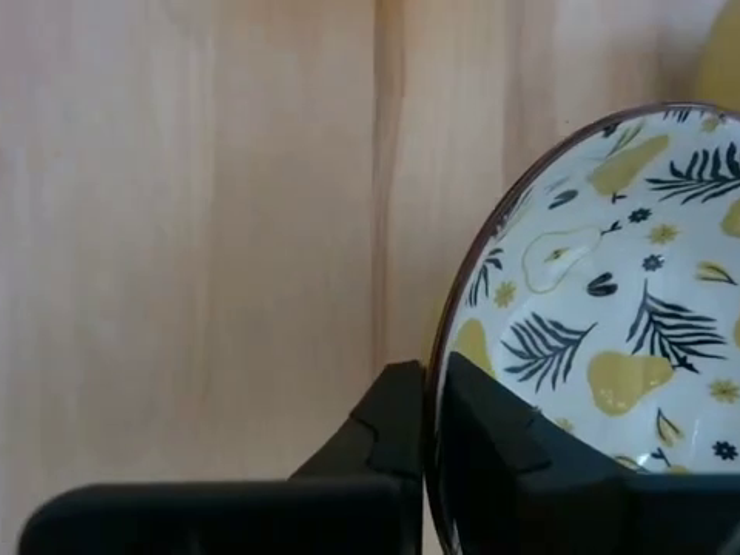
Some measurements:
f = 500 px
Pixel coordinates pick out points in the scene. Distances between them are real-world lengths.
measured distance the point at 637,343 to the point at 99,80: 16.2 centimeters
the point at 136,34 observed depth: 13.4 centimeters
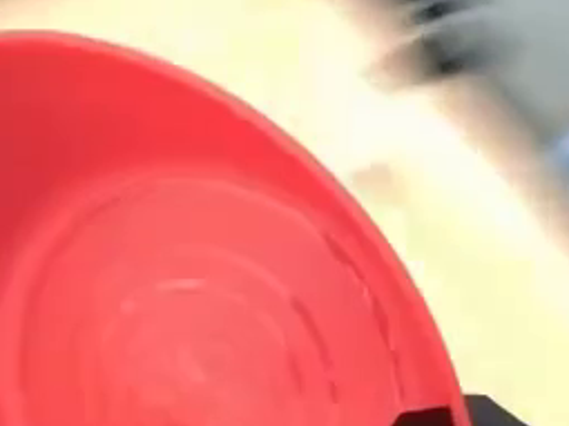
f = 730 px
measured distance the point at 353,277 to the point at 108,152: 5.0 centimeters
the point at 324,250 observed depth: 12.7 centimeters
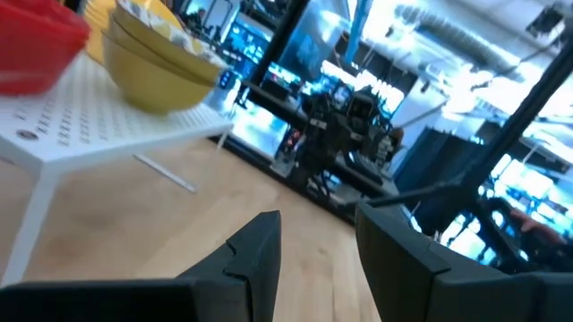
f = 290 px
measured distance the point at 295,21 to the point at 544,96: 79.0 centimeters
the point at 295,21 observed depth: 106.8 centimeters
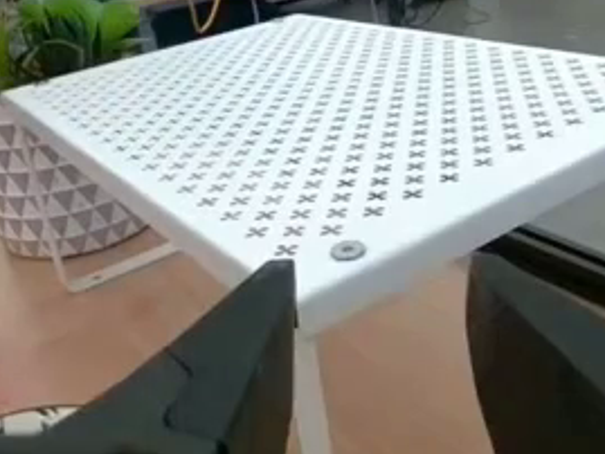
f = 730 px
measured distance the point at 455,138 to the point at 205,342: 19.8 centimeters
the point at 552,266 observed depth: 41.3 centimeters
